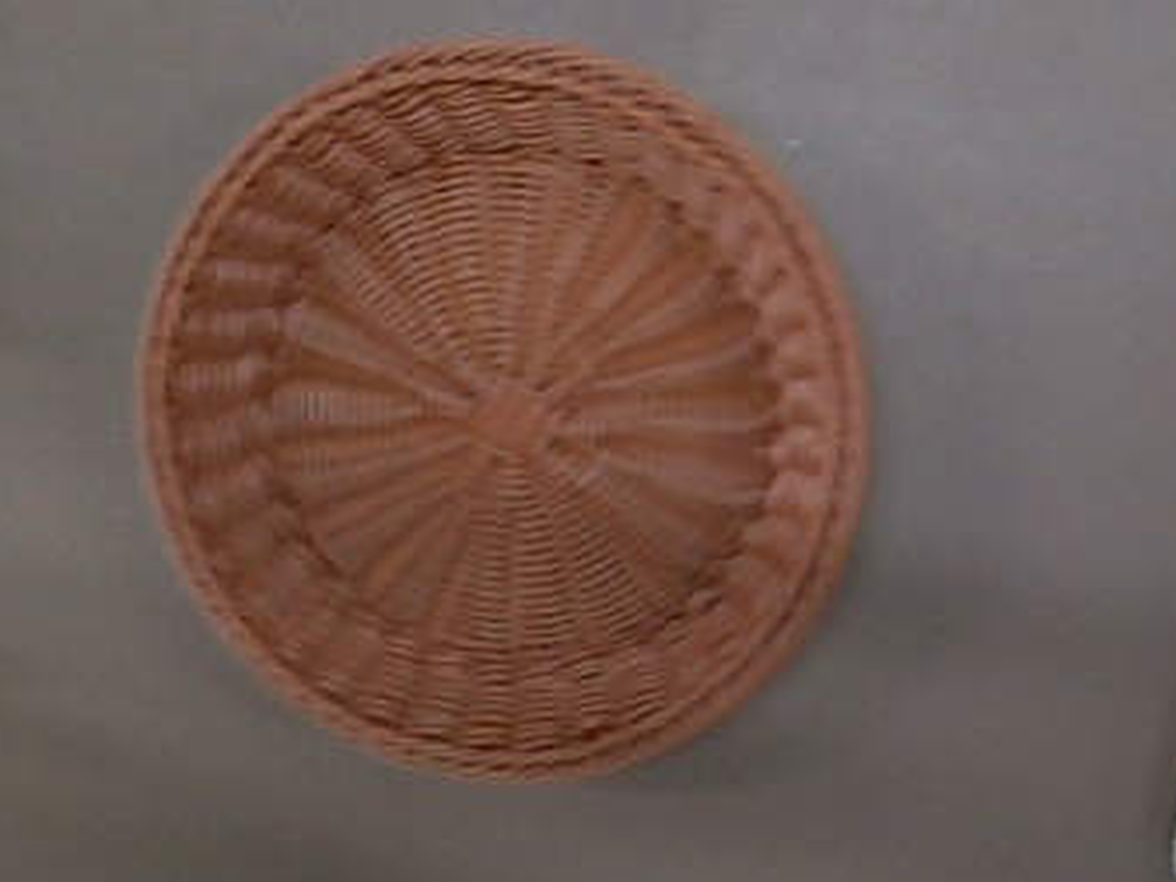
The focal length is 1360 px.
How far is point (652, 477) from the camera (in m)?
0.58
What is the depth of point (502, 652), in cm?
59.3
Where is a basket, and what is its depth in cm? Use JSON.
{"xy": [502, 372], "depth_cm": 57.4}
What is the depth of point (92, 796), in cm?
64.3
